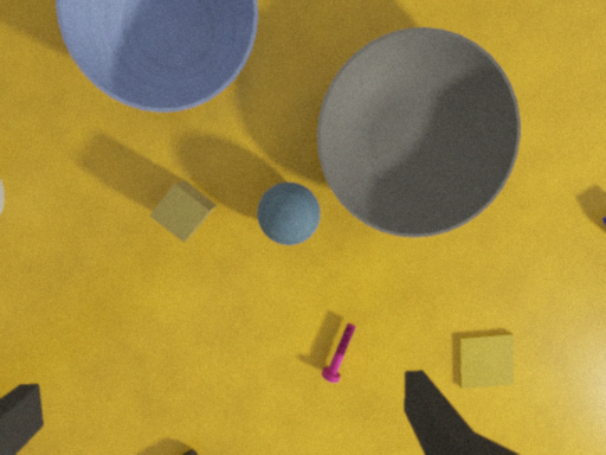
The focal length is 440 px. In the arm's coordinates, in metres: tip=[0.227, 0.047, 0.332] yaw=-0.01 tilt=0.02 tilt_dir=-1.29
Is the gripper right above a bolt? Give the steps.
Bolt: at (339, 356)
Where the gripper would land: (269, 222)
Error right in the picture ≈ 0.063 m
Error up in the picture ≈ -0.140 m
Picture right, in the arm's axes = (cos(yaw), sin(yaw)) = (cos(-0.01), sin(-0.01)) = (1.000, -0.010)
Picture up, in the arm's axes = (-sin(yaw), cos(yaw)) = (0.010, 1.000)
Move = error right × picture right + error up × picture up = 0.063 × (1.000, -0.010) + (-0.140) × (0.010, 1.000) = (0.062, -0.141) m
New position = tip + move = (0.227, 0.047) + (0.062, -0.141) = (0.289, -0.094) m
Distance to move = √(0.062² + (-0.141)²) = 0.154 m
Lined up (within 0.02 m)? 0.154 ≥ 0.02, so no
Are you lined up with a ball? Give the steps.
Ball: at (288, 213)
Where the gripper would land: (269, 222)
Error right in the picture ≈ 0.016 m
Error up in the picture ≈ 0.007 m
Picture right, in the arm's axes = (cos(yaw), sin(yaw)) = (cos(-0.01), sin(-0.01)) = (1.000, -0.010)
Picture up, in the arm's axes = (-sin(yaw), cos(yaw)) = (0.010, 1.000)
Move = error right × picture right + error up × picture up = 0.016 × (1.000, -0.010) + 0.007 × (0.010, 1.000) = (0.016, 0.007) m
New position = tip + move = (0.227, 0.047) + (0.016, 0.007) = (0.243, 0.054) m
Distance to move = √(0.016² + 0.007²) = 0.017 m
Lined up (within 0.02 m)? 0.017 < 0.02, so yes
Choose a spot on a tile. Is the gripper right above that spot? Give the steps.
Tile: at (485, 360)
Where the gripper would land: (269, 222)
Error right in the picture ≈ 0.216 m
Error up in the picture ≈ -0.156 m
Picture right, in the arm's axes = (cos(yaw), sin(yaw)) = (cos(-0.01), sin(-0.01)) = (1.000, -0.010)
Picture up, in the arm's axes = (-sin(yaw), cos(yaw)) = (0.010, 1.000)
Move = error right × picture right + error up × picture up = 0.216 × (1.000, -0.010) + (-0.156) × (0.010, 1.000) = (0.214, -0.158) m
New position = tip + move = (0.227, 0.047) + (0.214, -0.158) = (0.441, -0.111) m
Distance to move = √(0.214² + (-0.158)²) = 0.266 m
Lined up (within 0.02 m)? 0.266 ≥ 0.02, so no
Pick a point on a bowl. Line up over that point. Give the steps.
Bowl: at (418, 132)
Where the gripper would land: (269, 222)
Error right in the picture ≈ 0.140 m
Error up in the picture ≈ 0.075 m
Picture right, in the arm's axes = (cos(yaw), sin(yaw)) = (cos(-0.01), sin(-0.01)) = (1.000, -0.010)
Picture up, in the arm's axes = (-sin(yaw), cos(yaw)) = (0.010, 1.000)
Move = error right × picture right + error up × picture up = 0.140 × (1.000, -0.010) + 0.075 × (0.010, 1.000) = (0.141, 0.074) m
New position = tip + move = (0.227, 0.047) + (0.141, 0.074) = (0.368, 0.121) m
Distance to move = √(0.141² + 0.074²) = 0.159 m
Lined up to begin with (within 0.02 m)? 0.159 ≥ 0.02, so no
